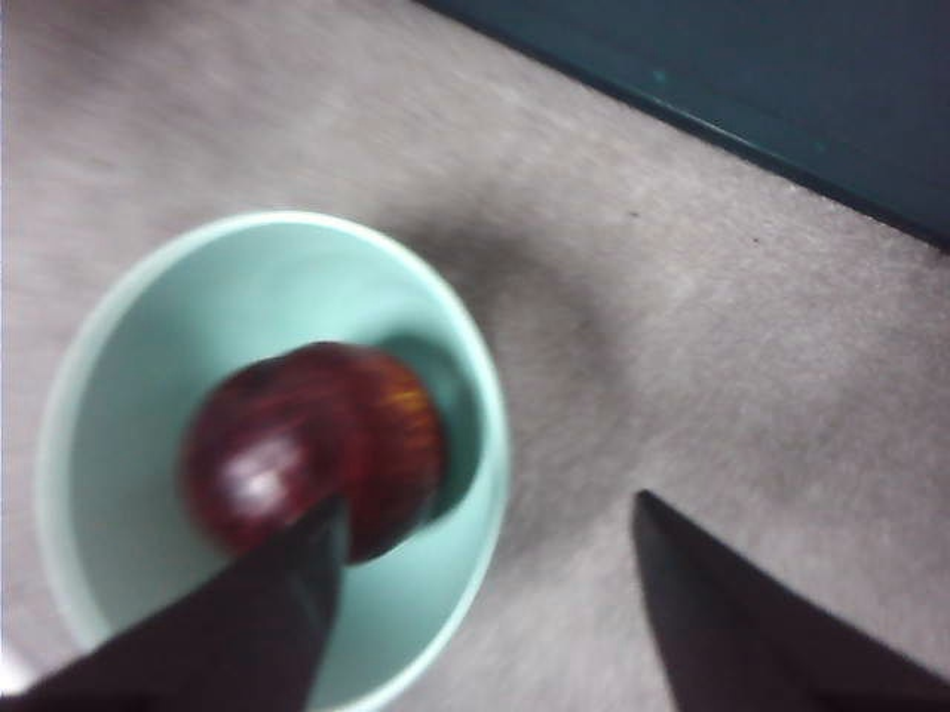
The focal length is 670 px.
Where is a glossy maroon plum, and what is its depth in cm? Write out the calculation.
Location: (324, 419)
Edge pixels: (184, 438), (444, 461)
Apparent size = √((444 - 184)² + (461 - 438)²) = 261 px
Actual size ≈ 6.4 cm
Distance = focal length × actual size / apparent size = 670 × 6.4 / 261 = 16.4 cm
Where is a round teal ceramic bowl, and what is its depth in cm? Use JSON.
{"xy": [248, 288], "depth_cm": 19.1}
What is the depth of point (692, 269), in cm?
18.9
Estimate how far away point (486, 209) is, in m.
0.21
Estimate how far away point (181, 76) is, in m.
0.24
